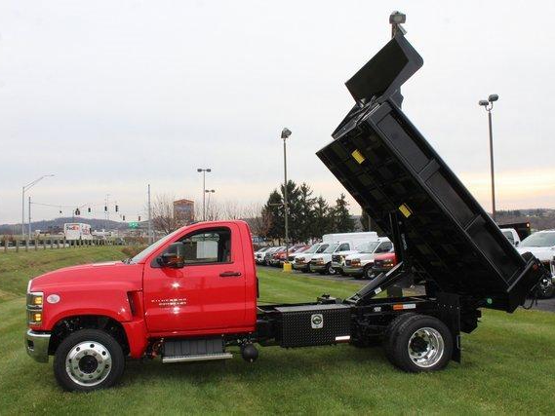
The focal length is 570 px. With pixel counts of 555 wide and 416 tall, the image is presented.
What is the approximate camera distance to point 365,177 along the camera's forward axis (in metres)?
7.53

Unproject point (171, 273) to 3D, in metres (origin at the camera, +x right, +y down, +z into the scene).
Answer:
(-1.24, 0.76, 6.69)

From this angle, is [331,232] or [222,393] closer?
[222,393]

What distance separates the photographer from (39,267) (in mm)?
30362

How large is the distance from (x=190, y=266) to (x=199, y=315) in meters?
0.58

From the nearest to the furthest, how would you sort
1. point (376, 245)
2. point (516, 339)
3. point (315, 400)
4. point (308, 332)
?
point (315, 400)
point (308, 332)
point (516, 339)
point (376, 245)

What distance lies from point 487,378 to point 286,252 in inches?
1152

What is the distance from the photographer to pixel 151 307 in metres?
6.59

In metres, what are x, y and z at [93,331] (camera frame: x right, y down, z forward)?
(-2.08, 1.40, 6.47)

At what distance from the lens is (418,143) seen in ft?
21.8

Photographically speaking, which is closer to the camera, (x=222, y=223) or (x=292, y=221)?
(x=222, y=223)

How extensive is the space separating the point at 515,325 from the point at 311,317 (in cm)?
507

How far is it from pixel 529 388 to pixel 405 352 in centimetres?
144

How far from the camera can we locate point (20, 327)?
37.4 ft

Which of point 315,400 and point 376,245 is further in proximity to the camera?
point 376,245

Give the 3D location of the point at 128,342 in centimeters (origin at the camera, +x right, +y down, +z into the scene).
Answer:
(-172, 155, 659)

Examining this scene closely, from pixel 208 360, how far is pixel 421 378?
260 cm

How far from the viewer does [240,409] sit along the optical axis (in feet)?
18.9

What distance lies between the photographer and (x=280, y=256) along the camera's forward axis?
40.1 metres

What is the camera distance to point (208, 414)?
561 cm

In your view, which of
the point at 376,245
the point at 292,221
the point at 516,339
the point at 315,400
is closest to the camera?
the point at 315,400

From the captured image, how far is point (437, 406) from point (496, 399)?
706 mm

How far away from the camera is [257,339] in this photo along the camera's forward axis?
7.07 metres
